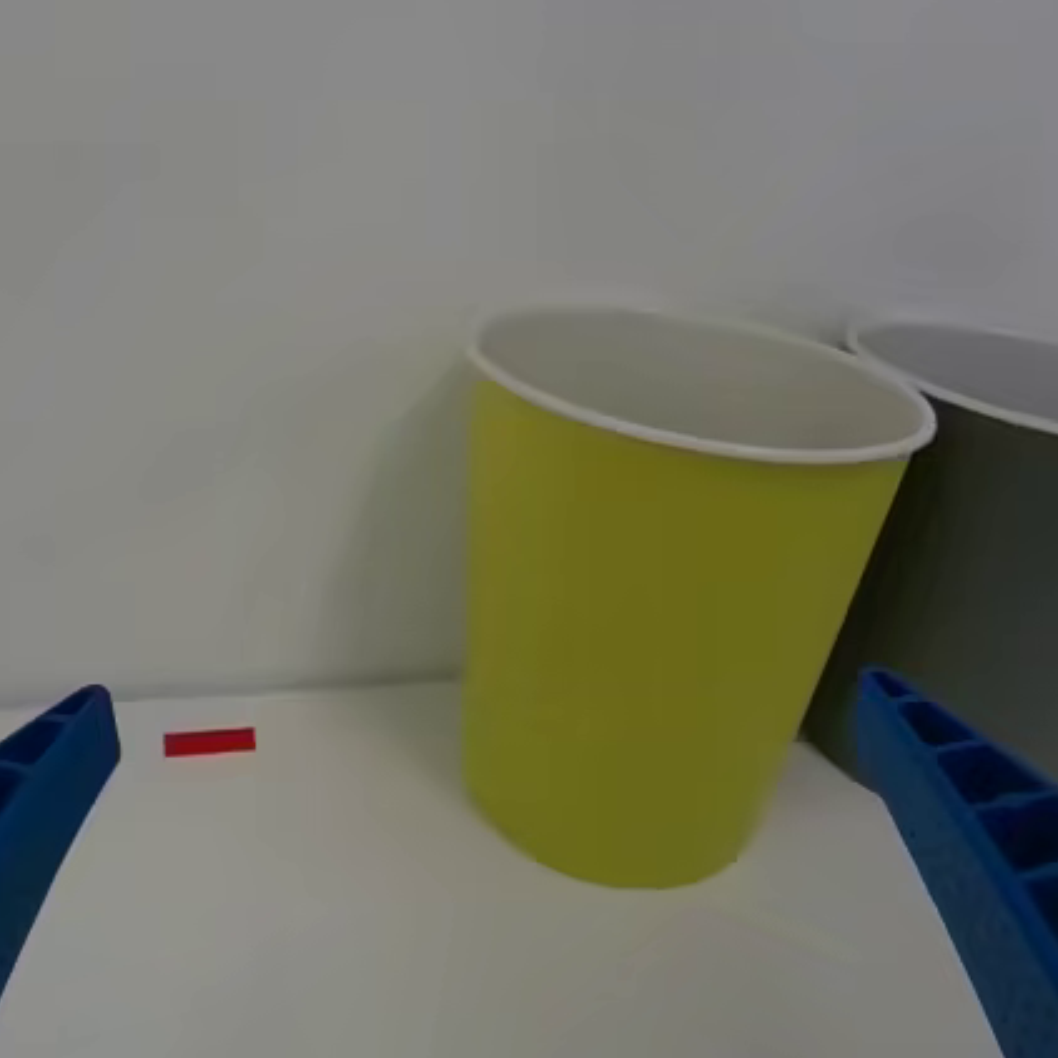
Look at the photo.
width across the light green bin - 0.167 metres
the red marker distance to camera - 0.503 metres
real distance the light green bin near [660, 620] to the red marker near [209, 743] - 0.256 metres
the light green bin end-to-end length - 0.278 metres
